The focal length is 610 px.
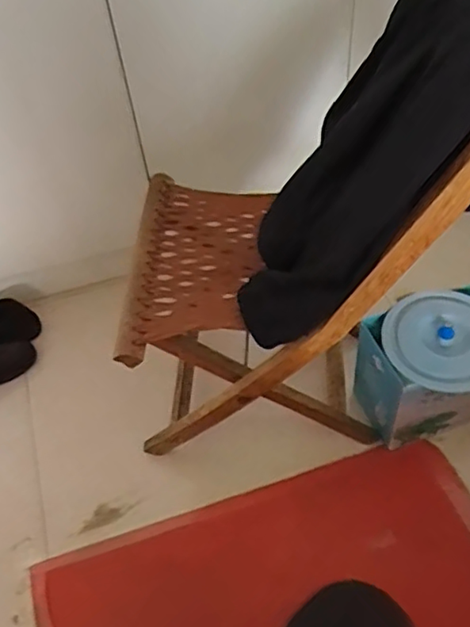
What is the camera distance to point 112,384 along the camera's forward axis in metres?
1.27

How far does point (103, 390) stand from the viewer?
127.0 cm

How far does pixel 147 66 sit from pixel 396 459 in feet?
2.74

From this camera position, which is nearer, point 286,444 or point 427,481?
point 427,481

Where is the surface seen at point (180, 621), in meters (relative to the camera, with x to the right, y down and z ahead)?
(-0.092, 0.517, 1.011)

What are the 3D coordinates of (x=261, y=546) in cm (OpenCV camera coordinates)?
(4.7, 40.9, 105.0)

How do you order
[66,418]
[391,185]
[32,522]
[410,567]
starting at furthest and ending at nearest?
[66,418] → [32,522] → [410,567] → [391,185]

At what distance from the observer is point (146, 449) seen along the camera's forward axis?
112.1cm

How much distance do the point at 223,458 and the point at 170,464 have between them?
136mm

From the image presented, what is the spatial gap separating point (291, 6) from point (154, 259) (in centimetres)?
51.8

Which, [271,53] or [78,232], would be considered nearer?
[271,53]

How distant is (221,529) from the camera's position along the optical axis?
1.07 meters

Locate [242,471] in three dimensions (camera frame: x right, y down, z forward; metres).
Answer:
(0.018, 0.343, 1.308)

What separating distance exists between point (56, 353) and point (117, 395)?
19.5cm

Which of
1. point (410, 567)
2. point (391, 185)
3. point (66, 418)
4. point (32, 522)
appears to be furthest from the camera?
point (66, 418)

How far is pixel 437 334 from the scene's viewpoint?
99.2cm

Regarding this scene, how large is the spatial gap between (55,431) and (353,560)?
0.63m

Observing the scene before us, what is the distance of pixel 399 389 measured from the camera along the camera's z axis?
1.00 meters

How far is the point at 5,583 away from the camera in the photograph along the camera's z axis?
1045mm

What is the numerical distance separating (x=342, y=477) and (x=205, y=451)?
337 mm

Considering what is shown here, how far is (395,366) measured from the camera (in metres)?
1.00

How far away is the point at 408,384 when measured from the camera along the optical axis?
0.98m
